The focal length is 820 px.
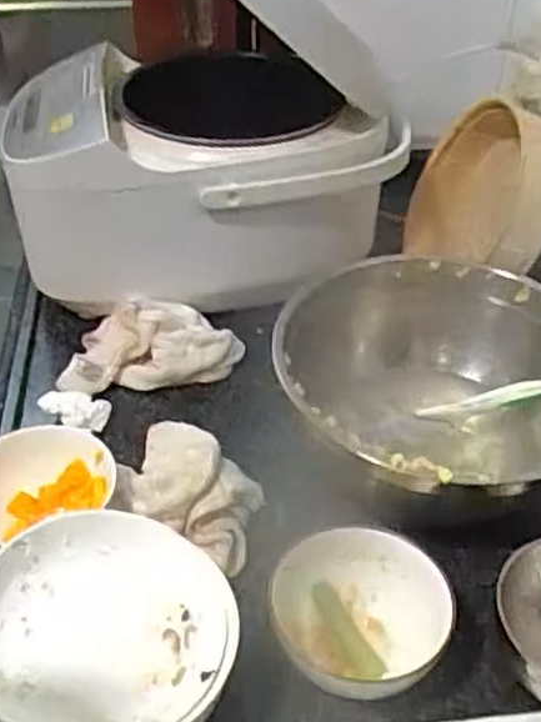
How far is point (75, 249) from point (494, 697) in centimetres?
49.8

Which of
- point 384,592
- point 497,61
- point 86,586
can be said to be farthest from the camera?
point 497,61

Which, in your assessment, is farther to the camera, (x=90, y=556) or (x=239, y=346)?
(x=239, y=346)

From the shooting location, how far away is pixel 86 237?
73.7 cm

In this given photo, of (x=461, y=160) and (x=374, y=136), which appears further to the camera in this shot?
(x=461, y=160)

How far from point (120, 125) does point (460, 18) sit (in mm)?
316

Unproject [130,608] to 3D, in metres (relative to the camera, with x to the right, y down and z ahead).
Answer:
(-0.087, 0.153, 0.504)

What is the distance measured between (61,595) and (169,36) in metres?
0.692

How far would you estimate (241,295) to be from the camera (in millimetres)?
787

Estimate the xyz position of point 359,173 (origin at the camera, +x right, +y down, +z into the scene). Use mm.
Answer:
(78, -166, 729)

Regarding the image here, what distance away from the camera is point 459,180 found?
883mm

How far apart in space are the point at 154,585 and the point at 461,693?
21.3 centimetres

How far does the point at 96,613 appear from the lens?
0.501 metres

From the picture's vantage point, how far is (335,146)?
0.720 m

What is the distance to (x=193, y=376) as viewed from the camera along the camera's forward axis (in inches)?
29.42

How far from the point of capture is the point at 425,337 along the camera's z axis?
2.374 feet

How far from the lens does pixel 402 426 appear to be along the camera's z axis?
65.7 centimetres

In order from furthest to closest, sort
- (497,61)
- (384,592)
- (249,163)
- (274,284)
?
(497,61) → (274,284) → (249,163) → (384,592)

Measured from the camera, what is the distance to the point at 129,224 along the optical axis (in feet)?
2.404

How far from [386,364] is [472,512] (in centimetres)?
16.6

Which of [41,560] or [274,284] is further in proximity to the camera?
[274,284]

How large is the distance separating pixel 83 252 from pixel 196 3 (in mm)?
315

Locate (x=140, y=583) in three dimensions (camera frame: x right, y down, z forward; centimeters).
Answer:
(-8.2, 14.0, 51.2)
